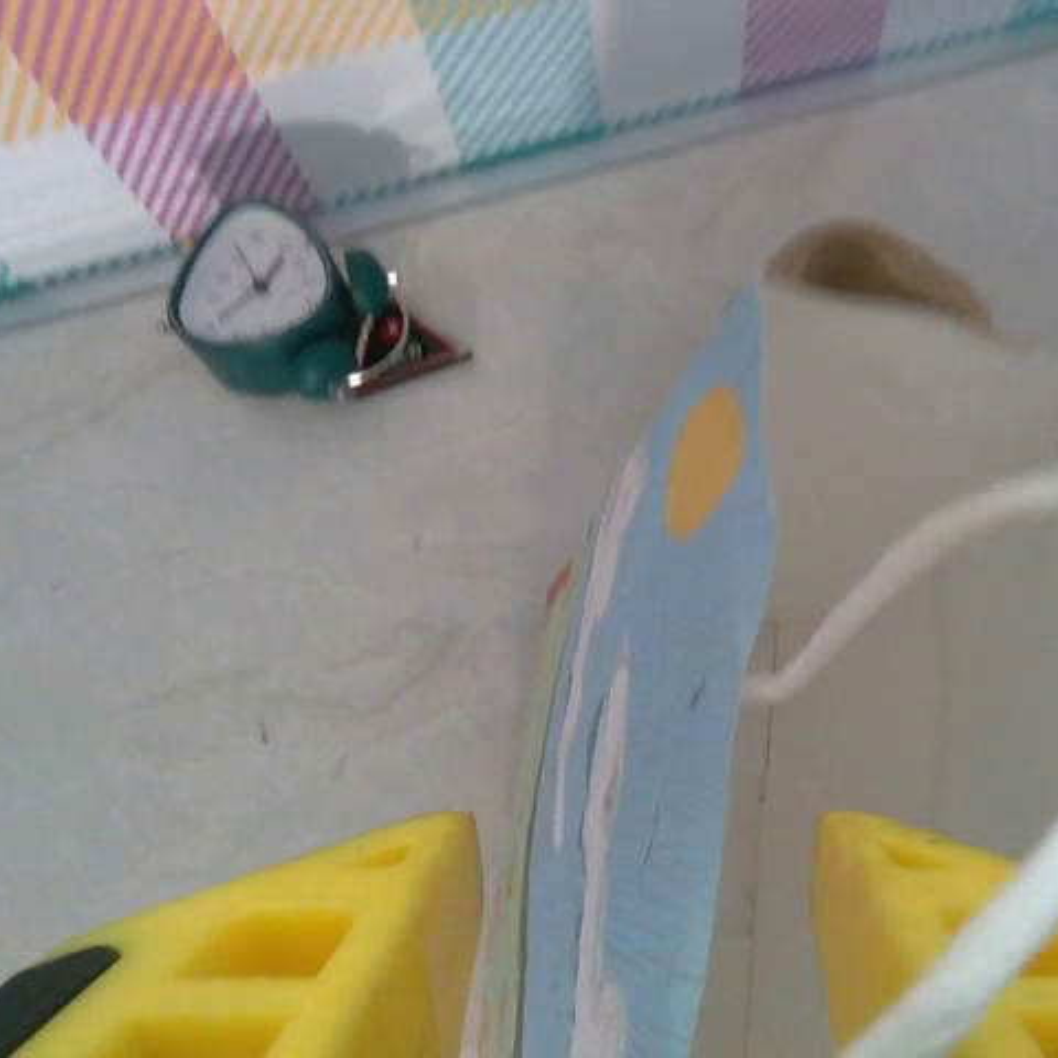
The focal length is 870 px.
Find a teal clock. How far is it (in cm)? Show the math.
Location: (263, 303)
Edges: (285, 390), (357, 251)
Apparent span = sqrt((357 - 285)**2 + (390 - 251)**2) = 157 px
Real span ~ 7.9 cm
Depth = focal length * real span / apparent span = 870 * 7.9 / 157 = 43.8 cm
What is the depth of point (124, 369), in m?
0.47
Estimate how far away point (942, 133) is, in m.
0.50
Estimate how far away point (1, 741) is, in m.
0.41
